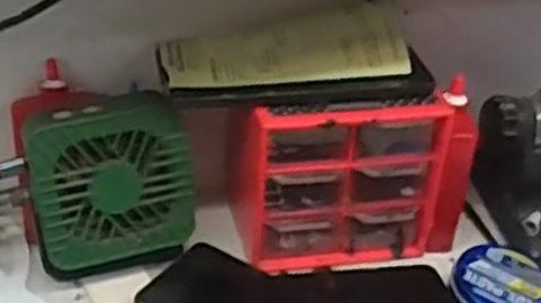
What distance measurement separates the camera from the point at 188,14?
1.810 feet

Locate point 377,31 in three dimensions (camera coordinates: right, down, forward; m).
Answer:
(0.067, -0.076, 0.543)

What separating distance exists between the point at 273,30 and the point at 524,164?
0.634 feet

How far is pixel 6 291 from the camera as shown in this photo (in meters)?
0.54

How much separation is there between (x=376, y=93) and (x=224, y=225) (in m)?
0.16

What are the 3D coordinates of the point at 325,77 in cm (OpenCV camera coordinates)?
(3.4, -4.6, 53.0)

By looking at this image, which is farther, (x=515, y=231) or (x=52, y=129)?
(x=515, y=231)

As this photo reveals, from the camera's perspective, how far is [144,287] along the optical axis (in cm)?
53.7

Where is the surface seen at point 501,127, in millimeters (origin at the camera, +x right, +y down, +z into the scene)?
(156, -16, 587)

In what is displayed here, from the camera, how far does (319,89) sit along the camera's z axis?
528mm

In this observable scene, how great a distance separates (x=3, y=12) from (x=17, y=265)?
0.17 m

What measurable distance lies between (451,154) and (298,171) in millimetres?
101

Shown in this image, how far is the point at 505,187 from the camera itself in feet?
1.97

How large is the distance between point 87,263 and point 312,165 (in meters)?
0.15

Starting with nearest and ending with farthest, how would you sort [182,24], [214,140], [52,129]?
[52,129] < [182,24] < [214,140]

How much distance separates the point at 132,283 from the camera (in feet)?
1.79

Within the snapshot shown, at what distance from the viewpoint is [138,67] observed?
54.9 centimetres

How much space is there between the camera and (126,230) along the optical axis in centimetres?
53.3

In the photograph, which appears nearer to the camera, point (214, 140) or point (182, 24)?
point (182, 24)

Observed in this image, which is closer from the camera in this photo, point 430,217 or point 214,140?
point 430,217

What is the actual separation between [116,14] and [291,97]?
0.420 ft

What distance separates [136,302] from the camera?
0.53m

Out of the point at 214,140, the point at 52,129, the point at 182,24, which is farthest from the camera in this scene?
the point at 214,140
